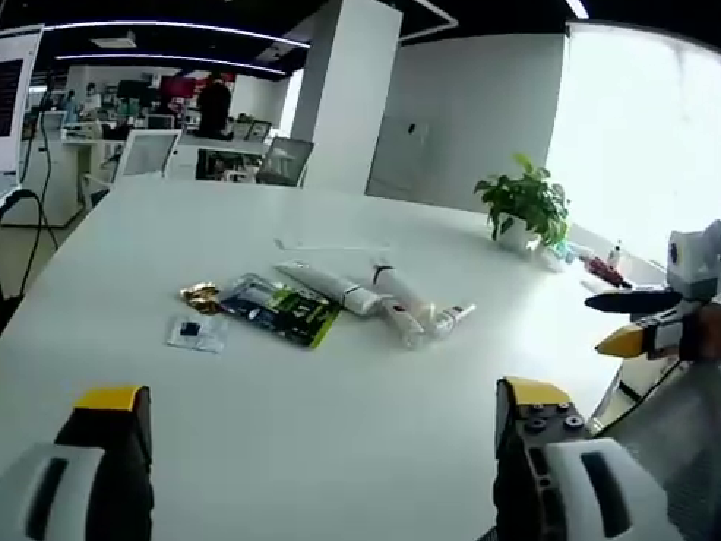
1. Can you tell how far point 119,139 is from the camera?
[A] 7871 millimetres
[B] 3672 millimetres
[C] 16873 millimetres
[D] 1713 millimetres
D
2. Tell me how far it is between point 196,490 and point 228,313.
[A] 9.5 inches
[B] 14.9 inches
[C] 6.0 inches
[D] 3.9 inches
A
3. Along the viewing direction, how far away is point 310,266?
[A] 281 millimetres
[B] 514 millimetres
B
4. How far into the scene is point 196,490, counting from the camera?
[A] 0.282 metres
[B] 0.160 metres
B
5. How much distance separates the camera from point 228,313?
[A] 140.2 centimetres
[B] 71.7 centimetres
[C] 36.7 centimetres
C
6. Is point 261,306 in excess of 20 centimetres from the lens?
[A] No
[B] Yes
B
